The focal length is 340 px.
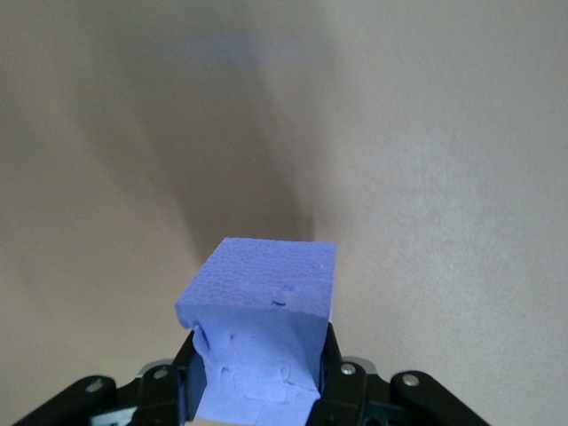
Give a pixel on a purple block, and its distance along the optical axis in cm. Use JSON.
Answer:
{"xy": [259, 319], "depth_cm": 12.7}

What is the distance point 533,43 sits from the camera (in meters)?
0.168

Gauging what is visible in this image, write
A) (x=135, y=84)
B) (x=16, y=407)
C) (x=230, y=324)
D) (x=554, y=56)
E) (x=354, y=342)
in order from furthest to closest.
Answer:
(x=16, y=407), (x=354, y=342), (x=135, y=84), (x=554, y=56), (x=230, y=324)

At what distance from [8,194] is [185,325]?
0.189 meters

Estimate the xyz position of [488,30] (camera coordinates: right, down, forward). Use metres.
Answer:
(0.100, -0.091, 0.168)

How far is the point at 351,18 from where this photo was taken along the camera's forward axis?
17.4 centimetres

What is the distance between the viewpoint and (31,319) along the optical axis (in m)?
0.260

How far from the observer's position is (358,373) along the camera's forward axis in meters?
0.113

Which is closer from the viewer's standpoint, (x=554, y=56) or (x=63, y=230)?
(x=554, y=56)

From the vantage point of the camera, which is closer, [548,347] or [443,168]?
[443,168]

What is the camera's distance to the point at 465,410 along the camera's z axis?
9.3cm

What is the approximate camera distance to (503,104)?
6.97 inches

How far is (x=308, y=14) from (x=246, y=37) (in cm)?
3.5

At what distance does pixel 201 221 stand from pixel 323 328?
12.1cm

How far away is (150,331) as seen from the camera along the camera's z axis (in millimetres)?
247

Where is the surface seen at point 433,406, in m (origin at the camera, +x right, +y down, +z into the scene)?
(0.041, 0.054, 0.095)

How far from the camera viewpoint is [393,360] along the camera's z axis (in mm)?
227

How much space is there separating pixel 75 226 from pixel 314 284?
0.592 feet
